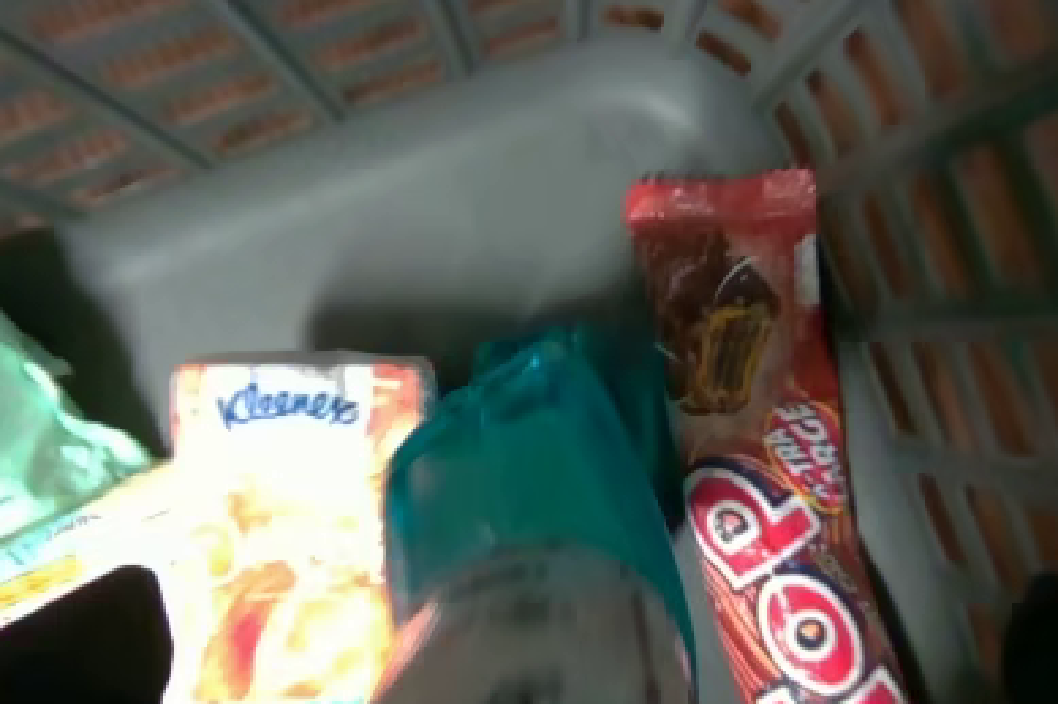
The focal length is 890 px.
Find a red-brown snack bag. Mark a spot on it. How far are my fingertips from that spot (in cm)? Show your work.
Where the fingertips would meet: at (575, 624), depth ≈ 9.5 cm
Red-brown snack bag: at (724, 232), depth ≈ 22.4 cm
Forward = object depth - fingertip depth = 22.4 - 9.5 = 12.9 cm
Right of the fingertips ≈ 3.6 cm
Down from the fingertips ≈ -5.4 cm
Straight-line distance = √(forward² + right² + down²) = √(12.9² + 3.6² + (-5.4)²) = 14.4 cm
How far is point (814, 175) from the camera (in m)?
0.22
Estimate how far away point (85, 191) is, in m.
0.21
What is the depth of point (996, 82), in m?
0.14
